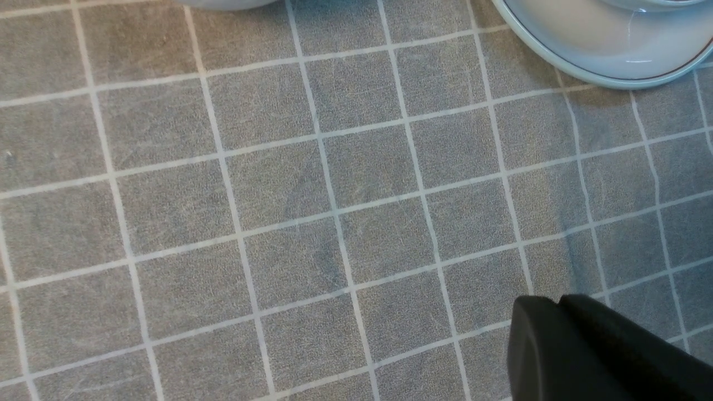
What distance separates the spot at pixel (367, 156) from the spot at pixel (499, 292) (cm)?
Looks like 10.3 centimeters.

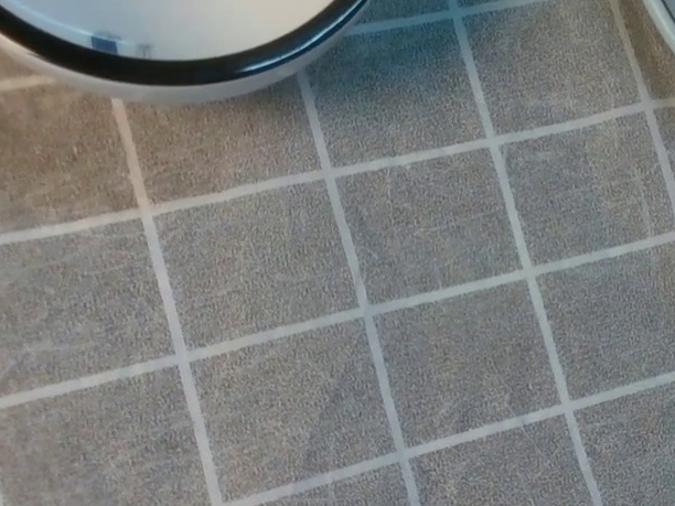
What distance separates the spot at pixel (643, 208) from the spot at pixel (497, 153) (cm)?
Looks like 4.6 centimeters.

